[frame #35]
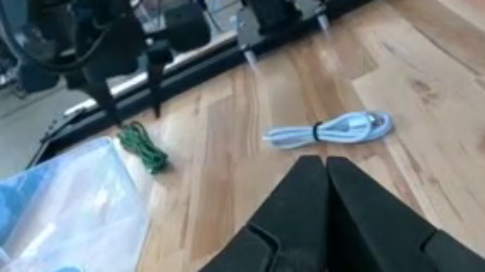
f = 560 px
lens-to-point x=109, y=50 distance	49.3 cm
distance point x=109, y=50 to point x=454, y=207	31.4 cm
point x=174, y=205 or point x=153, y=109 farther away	point x=153, y=109
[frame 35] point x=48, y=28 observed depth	48.7 cm
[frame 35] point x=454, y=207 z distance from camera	34.2 cm
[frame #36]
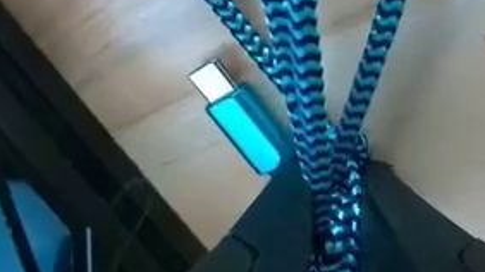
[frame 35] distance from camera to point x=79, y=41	50.3 cm
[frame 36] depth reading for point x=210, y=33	10.0 cm
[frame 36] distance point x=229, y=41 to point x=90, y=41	3.1 cm
